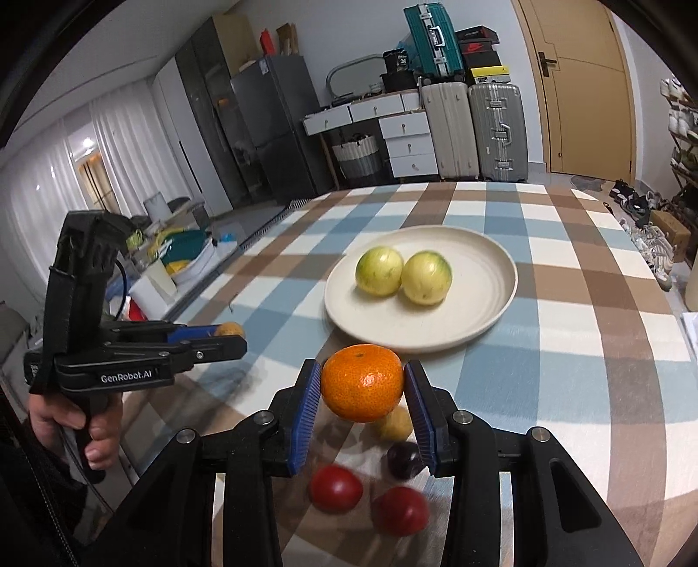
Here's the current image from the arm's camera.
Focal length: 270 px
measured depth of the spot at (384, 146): 72.1 inches.
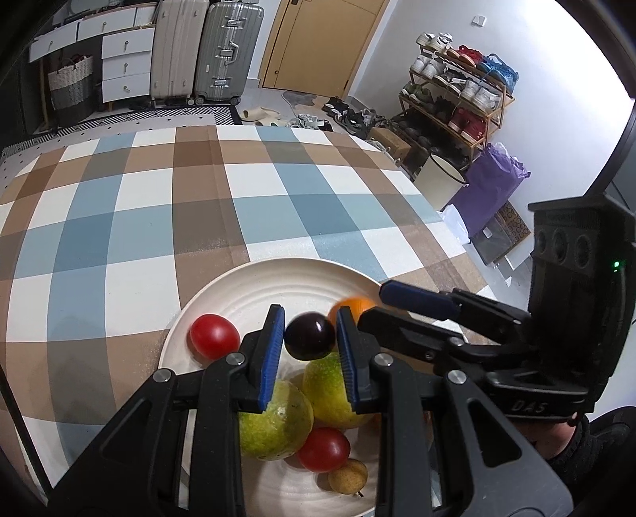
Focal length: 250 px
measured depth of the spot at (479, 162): 39.1 inches.
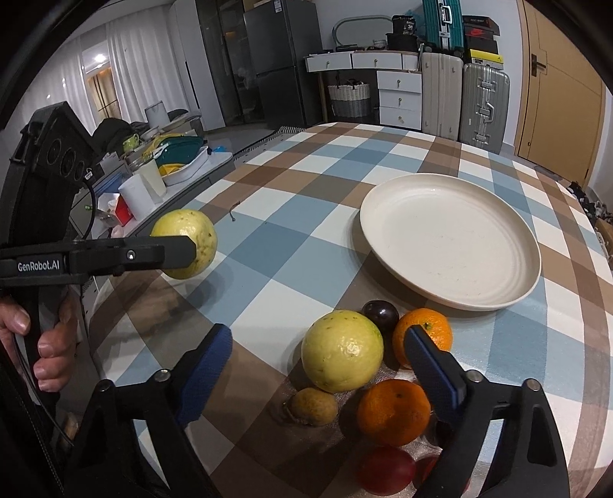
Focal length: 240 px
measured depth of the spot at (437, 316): 5.2 inches.
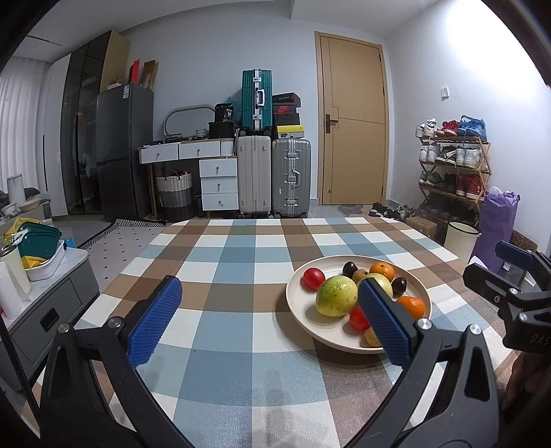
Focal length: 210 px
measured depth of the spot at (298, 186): 72.0 inches.
